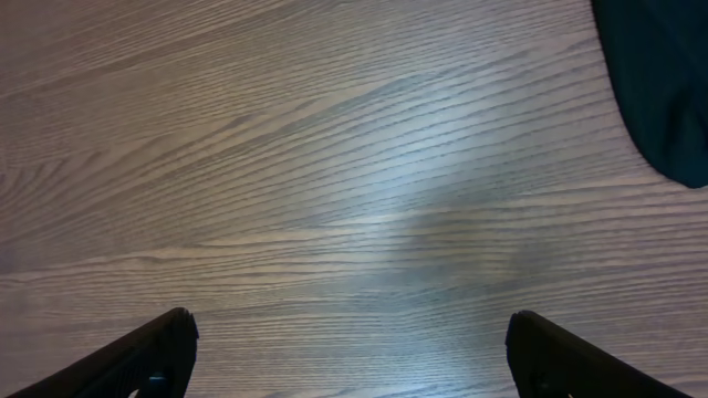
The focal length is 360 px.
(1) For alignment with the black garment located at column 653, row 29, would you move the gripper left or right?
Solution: right
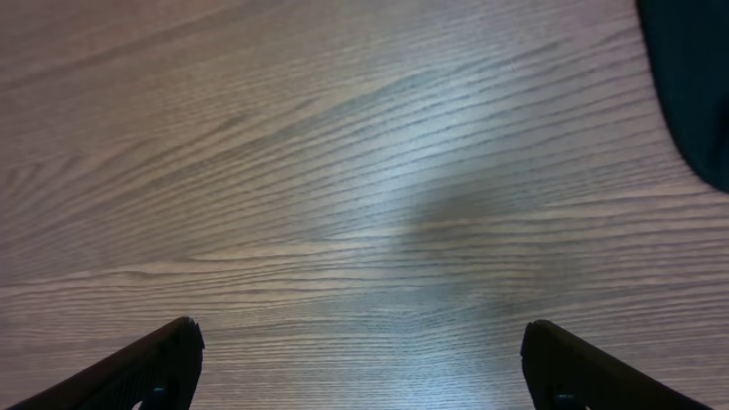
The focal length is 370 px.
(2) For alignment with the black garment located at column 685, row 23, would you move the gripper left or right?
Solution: right
